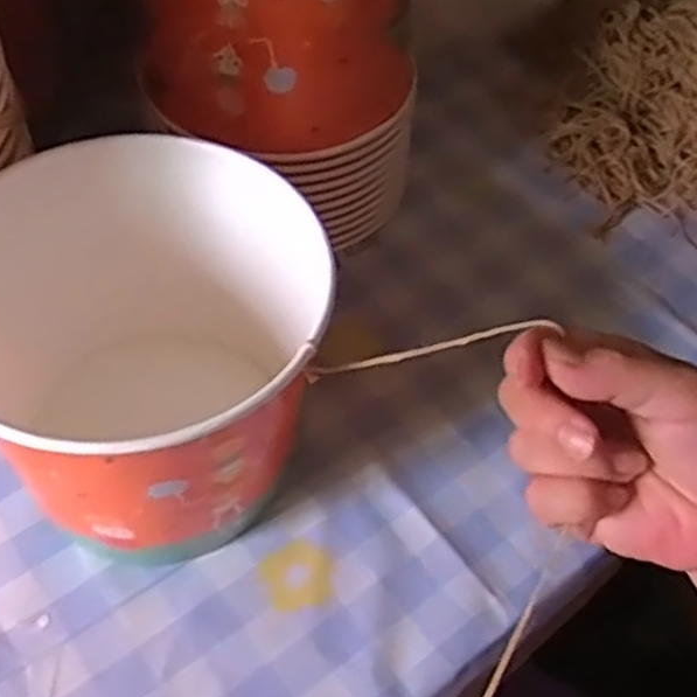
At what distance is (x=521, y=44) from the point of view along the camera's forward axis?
0.676 metres

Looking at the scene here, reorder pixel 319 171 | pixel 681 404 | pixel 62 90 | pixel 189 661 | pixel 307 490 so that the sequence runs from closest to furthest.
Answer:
pixel 681 404, pixel 189 661, pixel 307 490, pixel 319 171, pixel 62 90

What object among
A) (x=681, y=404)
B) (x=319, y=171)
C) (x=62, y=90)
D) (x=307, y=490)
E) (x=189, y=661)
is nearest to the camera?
(x=681, y=404)

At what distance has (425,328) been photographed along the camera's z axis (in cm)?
52.1

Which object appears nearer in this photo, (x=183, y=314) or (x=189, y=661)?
(x=189, y=661)

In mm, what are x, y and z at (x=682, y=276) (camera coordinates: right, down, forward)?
(213, -46, 565)

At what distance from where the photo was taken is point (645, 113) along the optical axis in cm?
63.4

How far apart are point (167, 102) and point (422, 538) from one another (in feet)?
0.894

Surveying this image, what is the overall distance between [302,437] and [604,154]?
0.295 m

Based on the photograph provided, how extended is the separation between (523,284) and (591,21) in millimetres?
227

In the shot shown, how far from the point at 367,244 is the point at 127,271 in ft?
0.532

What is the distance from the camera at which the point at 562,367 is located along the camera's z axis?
12.47 inches

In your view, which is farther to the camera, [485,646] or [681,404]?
[485,646]

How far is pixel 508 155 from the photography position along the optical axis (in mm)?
632

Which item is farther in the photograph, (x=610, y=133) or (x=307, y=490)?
(x=610, y=133)

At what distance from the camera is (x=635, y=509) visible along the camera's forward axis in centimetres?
33.8

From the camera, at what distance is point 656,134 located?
0.629 meters

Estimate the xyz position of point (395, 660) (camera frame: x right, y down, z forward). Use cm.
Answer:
(2.2, 14.1, 41.3)

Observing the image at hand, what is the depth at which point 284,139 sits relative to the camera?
0.483m

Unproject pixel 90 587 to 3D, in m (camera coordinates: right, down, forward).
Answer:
(-0.120, 0.111, 0.427)

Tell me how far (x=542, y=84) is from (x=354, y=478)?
35.4 centimetres

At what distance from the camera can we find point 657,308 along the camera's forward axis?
1.789 ft

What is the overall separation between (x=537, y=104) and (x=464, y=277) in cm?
18.2
